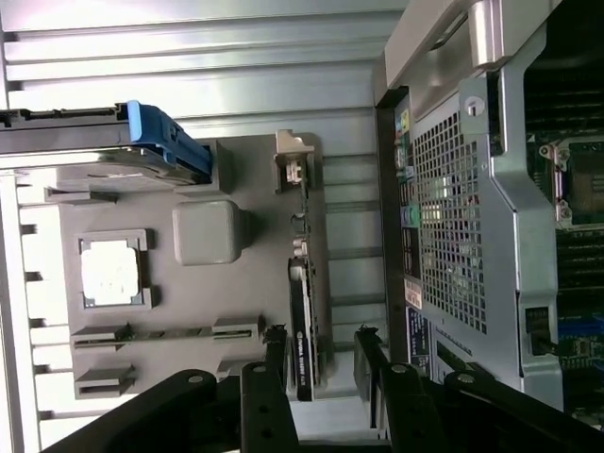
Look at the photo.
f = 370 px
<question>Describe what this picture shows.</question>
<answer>A black gripper is positioned around a thin upright circuit card in a grey tray holding computer parts, beside an open metal computer chassis.</answer>
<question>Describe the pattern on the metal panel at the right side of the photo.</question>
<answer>The panel has a grid of small square holes.</answer>
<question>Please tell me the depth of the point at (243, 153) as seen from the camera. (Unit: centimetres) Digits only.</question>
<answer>30.6</answer>
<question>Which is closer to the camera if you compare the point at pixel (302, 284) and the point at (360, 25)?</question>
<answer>point at pixel (302, 284)</answer>
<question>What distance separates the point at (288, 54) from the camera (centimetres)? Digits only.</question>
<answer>30.9</answer>
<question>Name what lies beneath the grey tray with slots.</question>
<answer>a ridged, silvery metal surface</answer>
